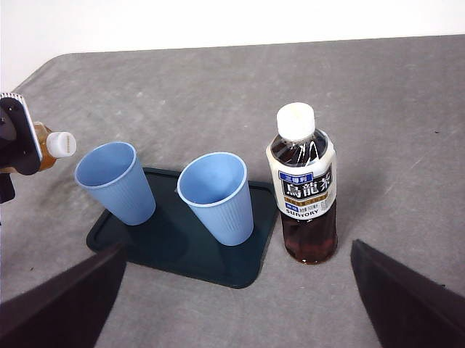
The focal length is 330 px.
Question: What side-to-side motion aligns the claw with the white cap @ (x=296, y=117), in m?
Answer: 0.047 meters to the right

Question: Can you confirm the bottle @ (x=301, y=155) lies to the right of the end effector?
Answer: yes

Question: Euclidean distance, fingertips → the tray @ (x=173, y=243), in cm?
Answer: 34.7 centimeters

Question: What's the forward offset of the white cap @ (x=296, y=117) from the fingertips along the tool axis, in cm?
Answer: 16.2 centimeters

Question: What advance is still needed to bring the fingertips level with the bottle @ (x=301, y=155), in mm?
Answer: 160 millimeters

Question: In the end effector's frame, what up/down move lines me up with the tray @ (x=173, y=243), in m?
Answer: 0.182 meters down

